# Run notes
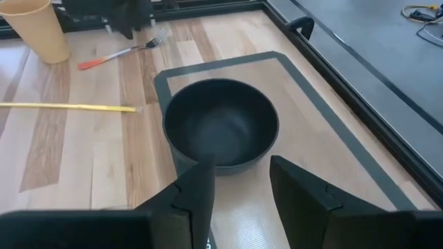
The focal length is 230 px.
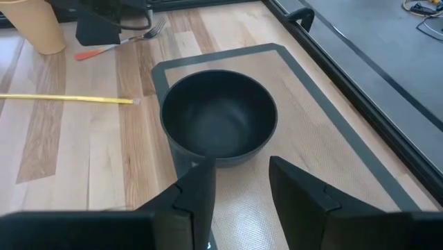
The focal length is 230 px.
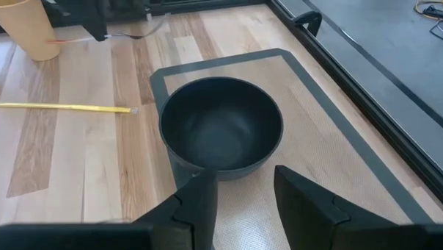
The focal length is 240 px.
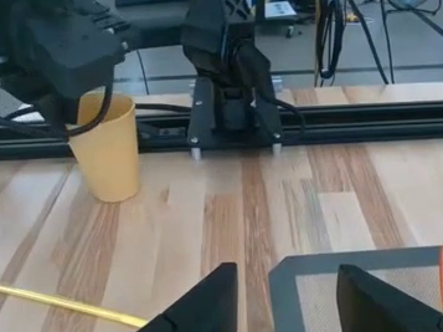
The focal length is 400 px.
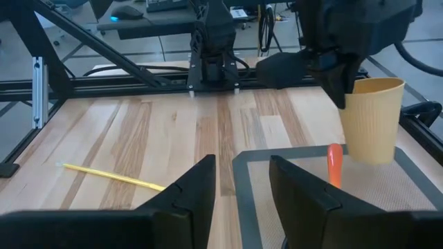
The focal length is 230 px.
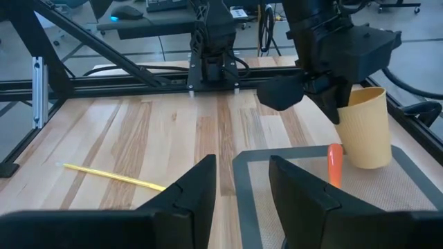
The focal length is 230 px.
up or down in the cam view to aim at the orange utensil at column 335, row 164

Down

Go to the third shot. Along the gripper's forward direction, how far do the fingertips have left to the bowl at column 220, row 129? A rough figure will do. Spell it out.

Two hundred twenty-nine millimetres

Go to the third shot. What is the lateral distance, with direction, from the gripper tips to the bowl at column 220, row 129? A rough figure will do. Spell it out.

Left sixteen millimetres

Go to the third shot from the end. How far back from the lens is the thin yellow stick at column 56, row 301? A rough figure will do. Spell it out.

Three hundred sixty-one millimetres

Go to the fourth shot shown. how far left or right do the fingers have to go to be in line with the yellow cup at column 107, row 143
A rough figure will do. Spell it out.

Left one hundred fifty-eight millimetres

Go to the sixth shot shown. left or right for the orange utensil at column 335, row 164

Right

